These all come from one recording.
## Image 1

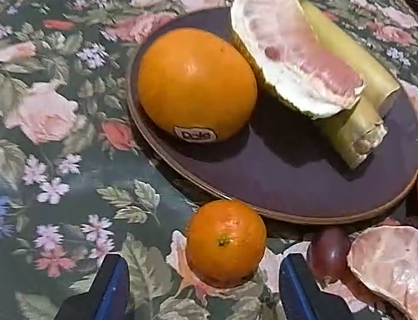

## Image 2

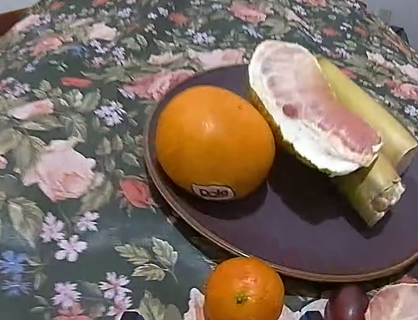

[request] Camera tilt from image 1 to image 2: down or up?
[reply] up
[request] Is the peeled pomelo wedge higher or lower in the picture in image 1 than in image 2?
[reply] higher
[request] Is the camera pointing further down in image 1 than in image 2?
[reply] yes
